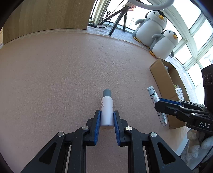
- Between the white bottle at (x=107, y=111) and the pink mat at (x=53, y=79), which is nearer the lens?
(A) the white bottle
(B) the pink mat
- A
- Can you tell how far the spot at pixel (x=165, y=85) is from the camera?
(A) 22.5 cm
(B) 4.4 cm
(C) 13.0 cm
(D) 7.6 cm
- A
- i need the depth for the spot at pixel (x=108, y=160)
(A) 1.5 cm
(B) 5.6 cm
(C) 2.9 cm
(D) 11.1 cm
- D
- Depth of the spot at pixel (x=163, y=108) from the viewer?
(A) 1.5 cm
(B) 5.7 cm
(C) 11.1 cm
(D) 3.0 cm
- C
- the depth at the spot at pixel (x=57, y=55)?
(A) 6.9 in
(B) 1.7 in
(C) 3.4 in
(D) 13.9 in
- A
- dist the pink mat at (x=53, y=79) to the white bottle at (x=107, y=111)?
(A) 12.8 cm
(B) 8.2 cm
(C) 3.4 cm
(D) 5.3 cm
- A
